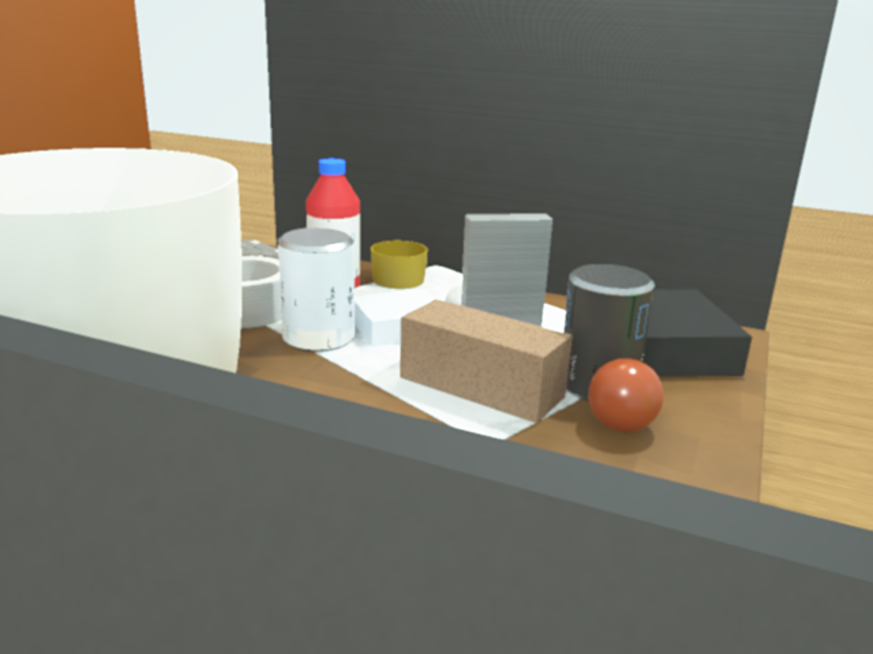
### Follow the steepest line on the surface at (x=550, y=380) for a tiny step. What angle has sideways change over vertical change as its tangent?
0°

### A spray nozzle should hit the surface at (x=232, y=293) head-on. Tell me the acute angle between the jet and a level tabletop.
3°

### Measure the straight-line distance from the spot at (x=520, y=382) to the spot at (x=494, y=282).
6.2 inches

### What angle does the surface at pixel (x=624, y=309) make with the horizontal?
90°

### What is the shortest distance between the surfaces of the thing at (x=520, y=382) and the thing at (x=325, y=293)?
3.3 inches

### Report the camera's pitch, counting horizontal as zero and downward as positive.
23°

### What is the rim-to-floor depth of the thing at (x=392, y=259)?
1.4 inches

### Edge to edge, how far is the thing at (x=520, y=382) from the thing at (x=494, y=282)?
1.7 inches

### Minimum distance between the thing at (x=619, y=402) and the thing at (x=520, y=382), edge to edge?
1.1 inches

